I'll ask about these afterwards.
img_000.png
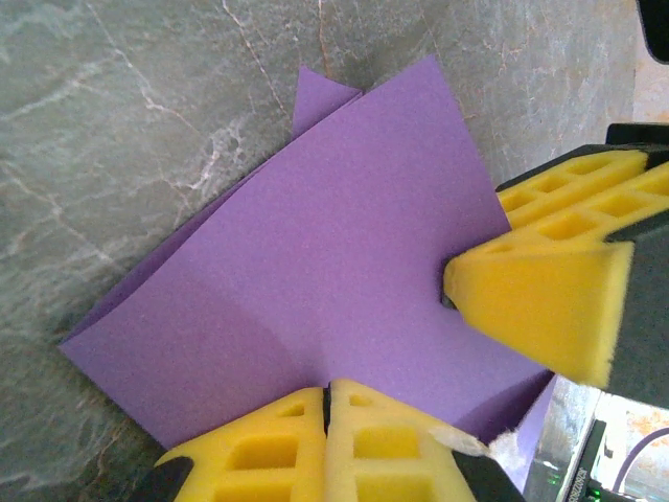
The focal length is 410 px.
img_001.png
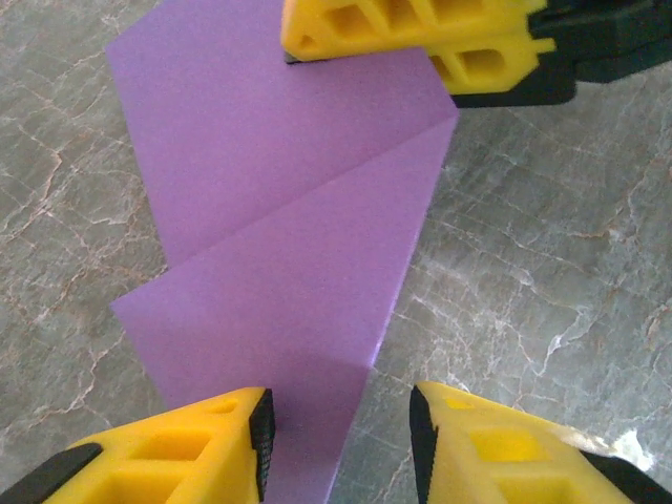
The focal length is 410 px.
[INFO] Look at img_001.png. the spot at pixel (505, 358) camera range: 129 mm
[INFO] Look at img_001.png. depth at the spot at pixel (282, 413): 115 mm
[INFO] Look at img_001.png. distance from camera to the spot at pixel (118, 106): 160 mm
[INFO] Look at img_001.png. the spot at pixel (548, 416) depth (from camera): 124 mm
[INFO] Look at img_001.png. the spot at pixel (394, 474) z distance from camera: 121 mm
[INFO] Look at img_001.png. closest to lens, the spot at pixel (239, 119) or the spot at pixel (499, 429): The spot at pixel (499, 429)
